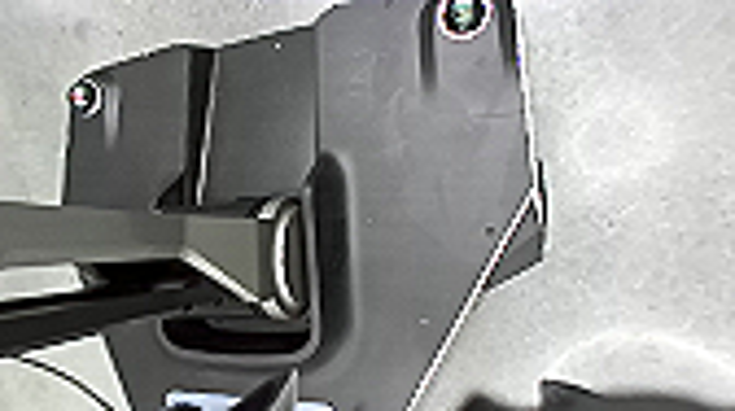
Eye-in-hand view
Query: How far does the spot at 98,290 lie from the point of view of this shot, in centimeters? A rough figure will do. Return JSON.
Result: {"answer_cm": 29}
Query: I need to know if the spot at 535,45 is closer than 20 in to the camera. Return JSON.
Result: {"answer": false}
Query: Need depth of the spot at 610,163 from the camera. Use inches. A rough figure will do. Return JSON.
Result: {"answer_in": 24}
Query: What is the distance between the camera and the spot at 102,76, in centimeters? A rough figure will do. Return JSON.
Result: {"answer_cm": 58}
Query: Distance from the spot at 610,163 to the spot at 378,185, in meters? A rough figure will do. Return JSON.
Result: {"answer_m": 0.42}
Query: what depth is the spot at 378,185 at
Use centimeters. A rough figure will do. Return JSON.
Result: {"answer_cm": 42}
